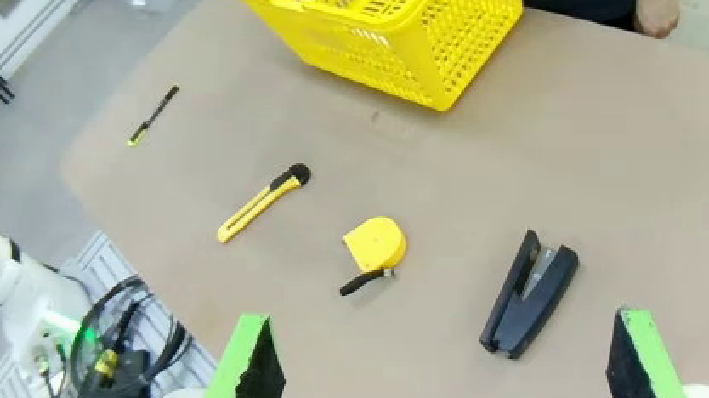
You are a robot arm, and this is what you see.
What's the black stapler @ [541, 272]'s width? About 5.1 cm, judging by the image.
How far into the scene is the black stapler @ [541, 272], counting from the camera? Roughly 56.7 cm from the viewpoint.
